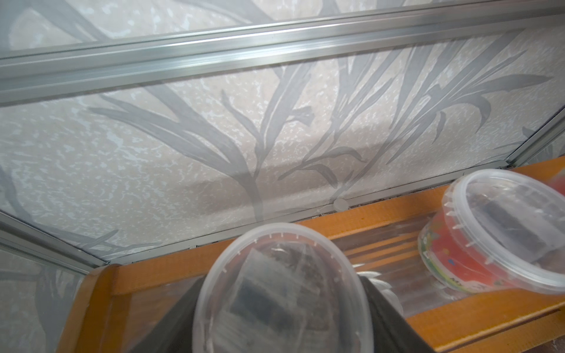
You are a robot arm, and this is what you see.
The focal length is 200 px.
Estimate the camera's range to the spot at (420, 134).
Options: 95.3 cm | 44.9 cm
44.9 cm
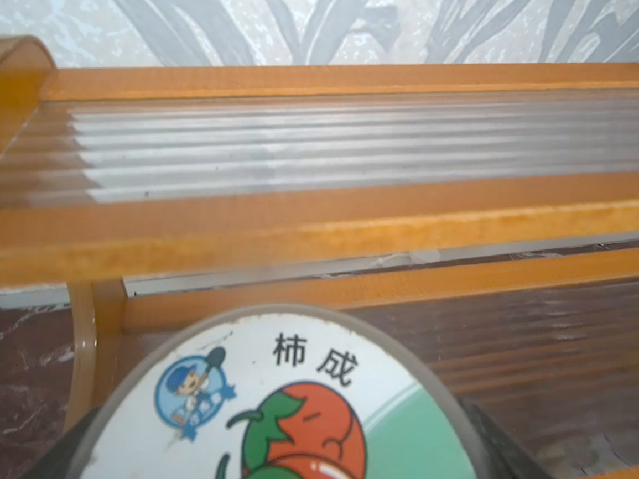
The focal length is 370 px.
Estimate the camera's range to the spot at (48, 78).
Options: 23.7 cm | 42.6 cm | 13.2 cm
13.2 cm
